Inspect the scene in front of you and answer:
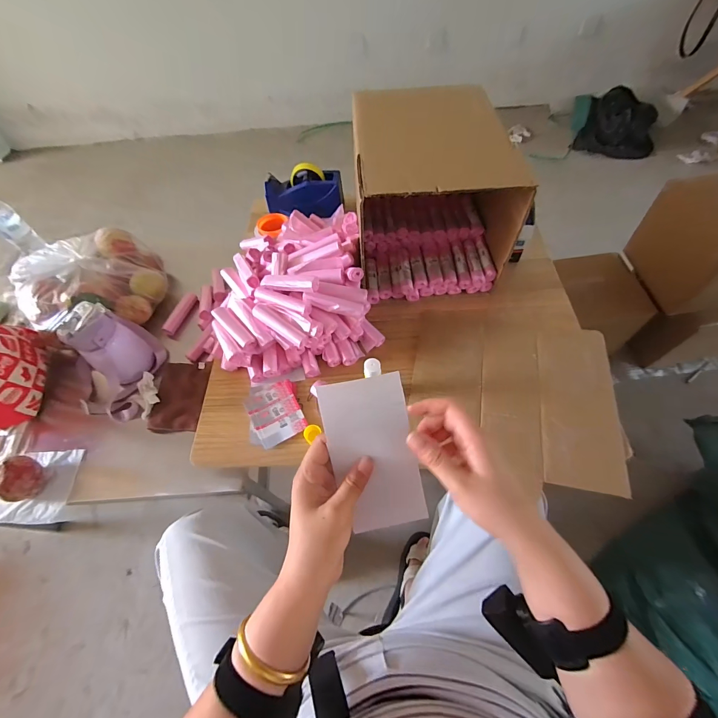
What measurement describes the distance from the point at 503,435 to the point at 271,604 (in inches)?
18.51

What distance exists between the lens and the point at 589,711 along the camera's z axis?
269 mm

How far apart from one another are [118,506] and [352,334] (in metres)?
1.004

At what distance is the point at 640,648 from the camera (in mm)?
261

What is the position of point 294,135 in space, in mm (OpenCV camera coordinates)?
(-391, -1369, 2142)

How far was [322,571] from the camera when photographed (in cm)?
28.5

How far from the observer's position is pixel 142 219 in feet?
6.634

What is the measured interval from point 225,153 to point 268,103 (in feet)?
1.412

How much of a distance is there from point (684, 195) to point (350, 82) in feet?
6.096

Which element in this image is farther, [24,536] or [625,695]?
[24,536]

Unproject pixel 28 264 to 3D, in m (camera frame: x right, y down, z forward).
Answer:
(-0.742, -0.211, 0.786)

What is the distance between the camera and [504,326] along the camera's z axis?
0.742 m

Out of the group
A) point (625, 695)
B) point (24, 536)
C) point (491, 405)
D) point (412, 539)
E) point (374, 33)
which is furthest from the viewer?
point (374, 33)

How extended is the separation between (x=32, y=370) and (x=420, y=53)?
2371 mm

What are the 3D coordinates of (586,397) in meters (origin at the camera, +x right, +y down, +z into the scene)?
(0.417, 0.071, 0.631)

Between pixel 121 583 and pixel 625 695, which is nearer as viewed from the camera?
pixel 625 695

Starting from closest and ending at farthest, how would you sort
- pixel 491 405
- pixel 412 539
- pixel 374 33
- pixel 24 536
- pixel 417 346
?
pixel 491 405
pixel 417 346
pixel 412 539
pixel 24 536
pixel 374 33

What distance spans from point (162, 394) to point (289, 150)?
204.6cm

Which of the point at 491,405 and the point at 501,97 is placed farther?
the point at 501,97

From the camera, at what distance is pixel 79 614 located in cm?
99.1

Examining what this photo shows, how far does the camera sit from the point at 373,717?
0.983ft

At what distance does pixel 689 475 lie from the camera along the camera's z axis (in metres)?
0.907

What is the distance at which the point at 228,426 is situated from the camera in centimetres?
65.6
